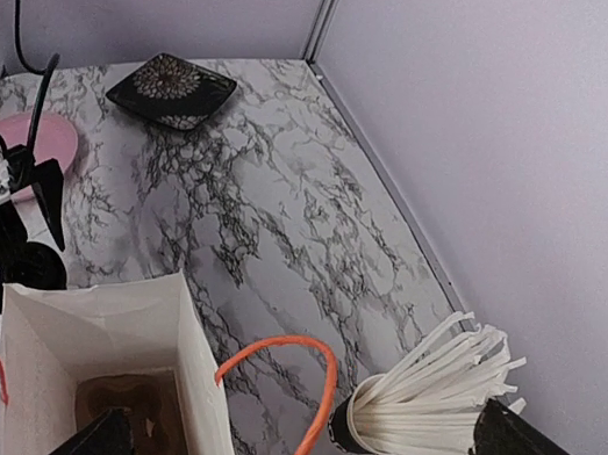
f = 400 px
* **TCP approach offset of the white paper bag at x=63, y=339:** 137 millimeters.
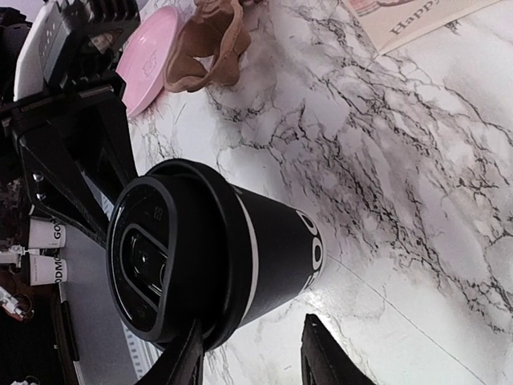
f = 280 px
* **TCP approach offset of the brown cup carrier at x=214, y=32:** 256 millimeters.
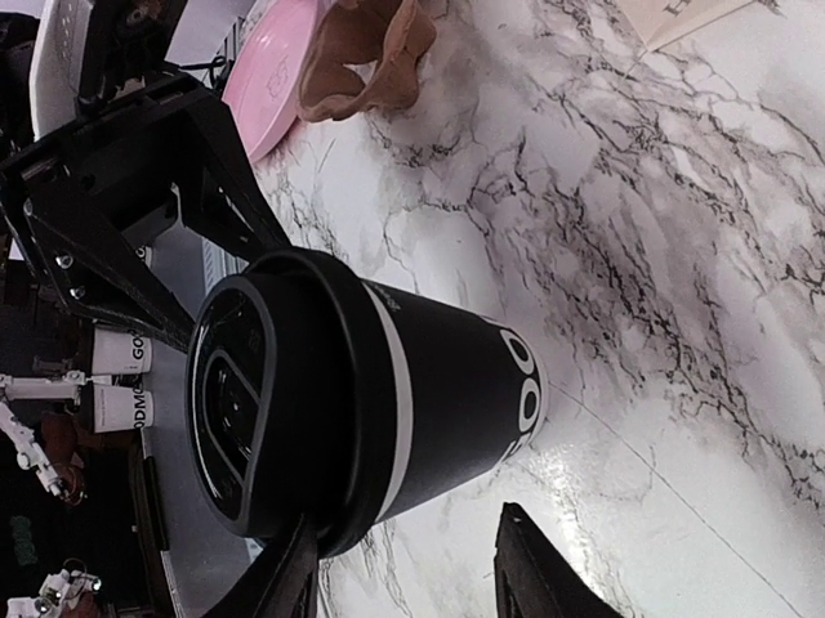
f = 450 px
* **TCP approach offset of the brown cup carrier at x=391, y=32:** 189 millimeters.
